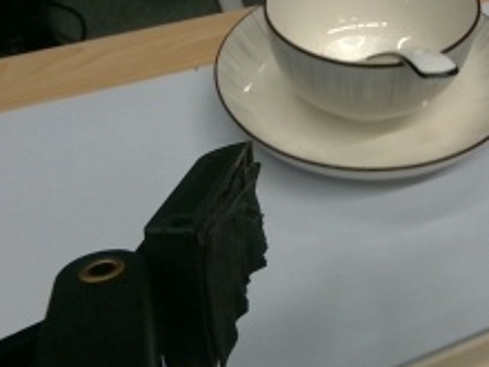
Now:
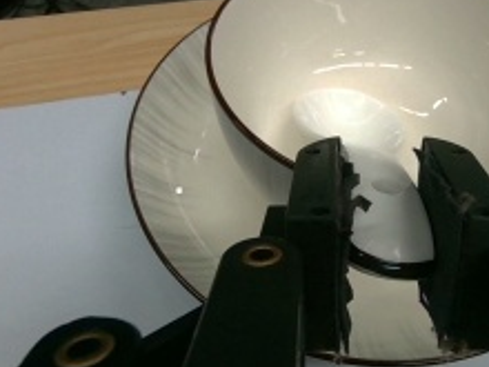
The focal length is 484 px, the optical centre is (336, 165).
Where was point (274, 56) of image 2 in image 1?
[301, 22]
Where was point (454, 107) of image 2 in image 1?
[419, 43]
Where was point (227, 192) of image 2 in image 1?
[279, 114]
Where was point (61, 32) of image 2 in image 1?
[139, 43]
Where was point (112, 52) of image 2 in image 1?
[178, 51]
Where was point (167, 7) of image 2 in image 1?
[211, 19]
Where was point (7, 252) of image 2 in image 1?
[144, 164]
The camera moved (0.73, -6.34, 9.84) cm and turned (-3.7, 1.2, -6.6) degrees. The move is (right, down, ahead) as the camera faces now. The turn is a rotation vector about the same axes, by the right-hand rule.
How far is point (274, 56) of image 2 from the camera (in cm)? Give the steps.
Same point in image 1: (301, 22)
Lens distortion: small
With the camera's turn undone = (301, 22) rotated by (3.7, -1.2, 6.6) degrees = (309, -17)
Disparity in y = -17 - 56 = -73 px
Pixels from centre = -17 - 165 = -182 px
Depth = (focal length · move down - pixels from centre · move ahead) / disparity = (484 · (-6.34) - (-182) · 9.84) / (-73) = (-3068.56 - (-1790.88)) / (-73) = -1277.68 / (-73) = 17.5 cm
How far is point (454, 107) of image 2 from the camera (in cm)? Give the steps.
Same point in image 1: (419, 43)
Lens distortion: small
With the camera's turn undone = (419, 43) rotated by (3.7, -1.2, 6.6) degrees = (425, 20)
Disparity in y = 20 - 107 = -87 px
Pixels from centre = 20 - 165 = -145 px
Depth = (focal length · move down - pixels from centre · move ahead) / disparity = (484 · (-6.34) - (-145) · 9.84) / (-87) = (-3068.56 - (-1426.8)) / (-87) = -1641.76 / (-87) = 18.9 cm
